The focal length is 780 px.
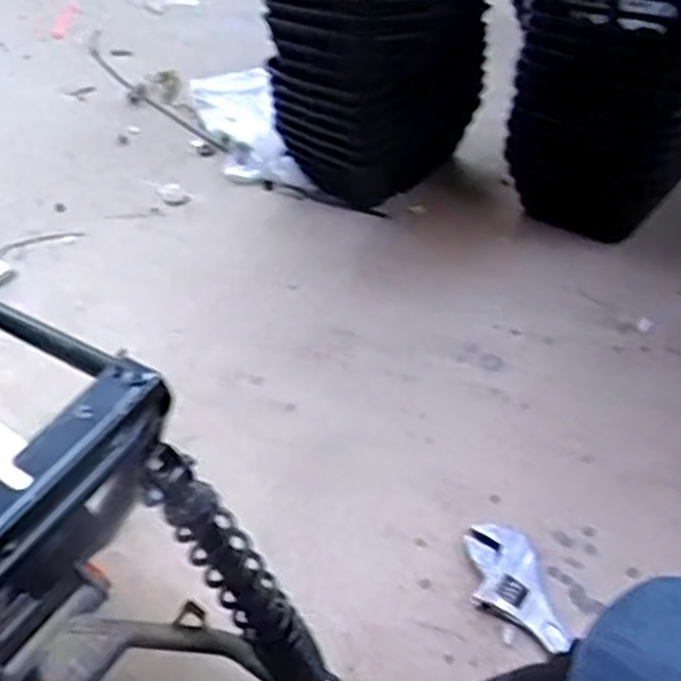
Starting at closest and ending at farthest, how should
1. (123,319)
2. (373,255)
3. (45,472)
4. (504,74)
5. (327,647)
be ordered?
(45,472)
(327,647)
(123,319)
(373,255)
(504,74)

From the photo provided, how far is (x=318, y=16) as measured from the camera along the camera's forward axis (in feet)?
4.110

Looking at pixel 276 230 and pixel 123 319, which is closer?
pixel 123 319

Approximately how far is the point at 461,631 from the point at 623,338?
532 millimetres

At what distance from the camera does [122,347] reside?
3.750ft

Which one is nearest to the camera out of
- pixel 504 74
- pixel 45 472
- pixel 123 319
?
pixel 45 472

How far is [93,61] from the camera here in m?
1.890

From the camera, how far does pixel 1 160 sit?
155.4 centimetres

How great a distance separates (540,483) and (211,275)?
62.0cm

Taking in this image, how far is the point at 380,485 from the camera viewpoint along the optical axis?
38.71 inches

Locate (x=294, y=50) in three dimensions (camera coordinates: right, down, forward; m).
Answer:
(-0.077, -0.482, 1.290)

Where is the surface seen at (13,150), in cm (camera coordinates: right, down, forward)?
(-68.5, -39.9, 157.5)

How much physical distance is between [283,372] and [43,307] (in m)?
0.442

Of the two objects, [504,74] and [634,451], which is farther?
[504,74]

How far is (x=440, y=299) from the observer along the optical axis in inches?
48.57

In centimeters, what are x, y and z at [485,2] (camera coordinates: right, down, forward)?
(25.0, -58.8, 138.0)

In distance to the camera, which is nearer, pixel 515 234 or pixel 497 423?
pixel 497 423

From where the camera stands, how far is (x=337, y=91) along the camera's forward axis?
1303mm

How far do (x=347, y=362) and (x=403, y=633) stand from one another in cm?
41.3

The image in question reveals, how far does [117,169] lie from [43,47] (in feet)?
2.336

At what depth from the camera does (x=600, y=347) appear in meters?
1.167

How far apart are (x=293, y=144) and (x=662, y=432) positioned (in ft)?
2.573

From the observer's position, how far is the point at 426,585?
2.933ft
